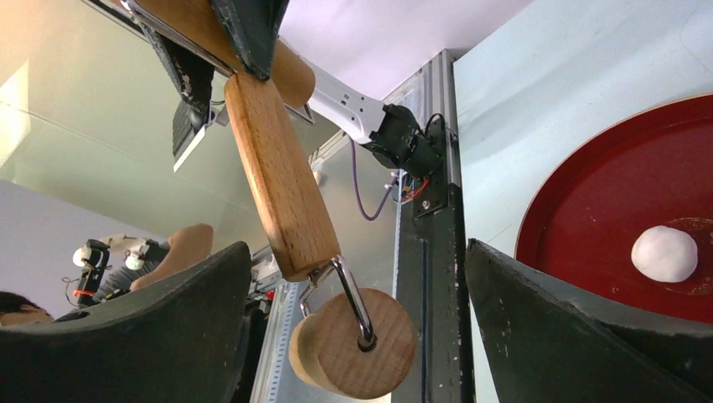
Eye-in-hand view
Prompt: Could you work out how far sideways the hand needs to shift to line up with the light wooden handle seen at (281, 180)? Tell me briefly.
Response: Probably 1.1 inches left.

Prompt: Side offset from my fingertips to the red tray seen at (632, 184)? Tell me briefly.
Response: Looks like 11.2 inches right.

Prompt: How far from the tips of my gripper is the wooden dough roller? Answer in a sentence.
Response: The wooden dough roller is 2.4 inches away.

Prompt: Need depth of the red tray from the camera. Tell me briefly.
Response: Depth: 14.6 inches.

